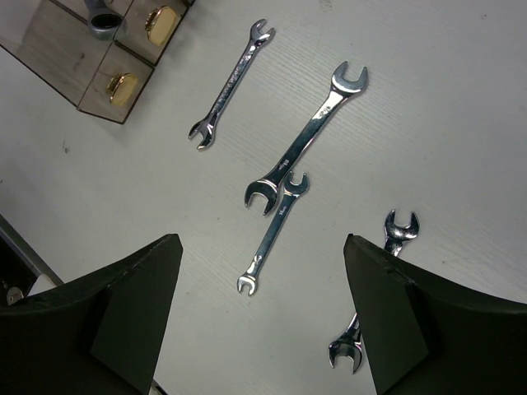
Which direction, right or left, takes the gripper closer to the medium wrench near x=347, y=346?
Right
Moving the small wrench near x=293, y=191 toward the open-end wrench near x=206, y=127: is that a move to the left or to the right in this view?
Left
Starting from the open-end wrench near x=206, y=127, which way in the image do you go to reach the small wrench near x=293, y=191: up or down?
Down
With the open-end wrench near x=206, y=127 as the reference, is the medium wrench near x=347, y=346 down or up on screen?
Down
